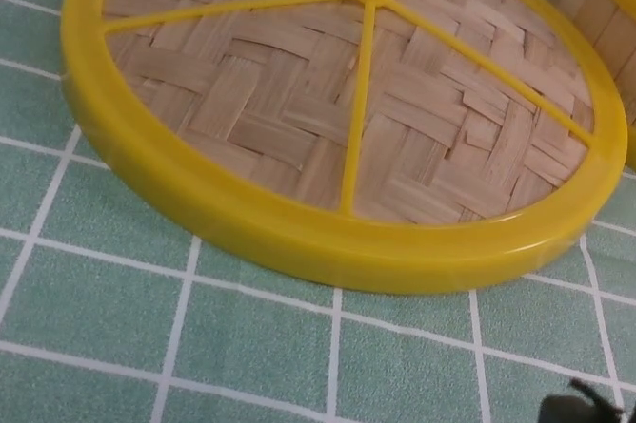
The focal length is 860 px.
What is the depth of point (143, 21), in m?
0.300
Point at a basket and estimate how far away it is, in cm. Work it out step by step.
Pixel: (346, 101)
Endpoints: (63, 6), (613, 189)
Apparent size = sqrt((613 - 63)^2 + (189 - 6)^2) = 580 px
True size ≈ 20.5 cm
Distance from the camera = focal length * true size / apparent size = 860 * 20.5 / 580 = 30.4 cm
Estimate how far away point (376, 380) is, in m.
0.249
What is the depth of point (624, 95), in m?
0.357
